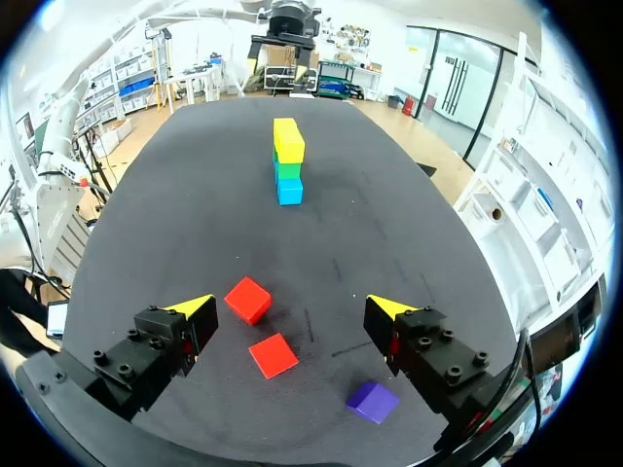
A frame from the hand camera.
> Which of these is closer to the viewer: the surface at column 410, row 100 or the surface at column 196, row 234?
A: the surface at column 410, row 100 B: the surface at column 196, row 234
B
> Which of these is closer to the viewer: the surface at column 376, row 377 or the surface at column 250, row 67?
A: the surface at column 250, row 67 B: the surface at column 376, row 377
B
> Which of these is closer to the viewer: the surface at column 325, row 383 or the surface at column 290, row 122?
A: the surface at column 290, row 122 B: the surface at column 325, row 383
B
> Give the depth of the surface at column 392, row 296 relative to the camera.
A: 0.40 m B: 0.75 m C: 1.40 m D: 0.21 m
D
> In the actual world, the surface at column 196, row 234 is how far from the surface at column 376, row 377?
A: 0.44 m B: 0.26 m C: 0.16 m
B
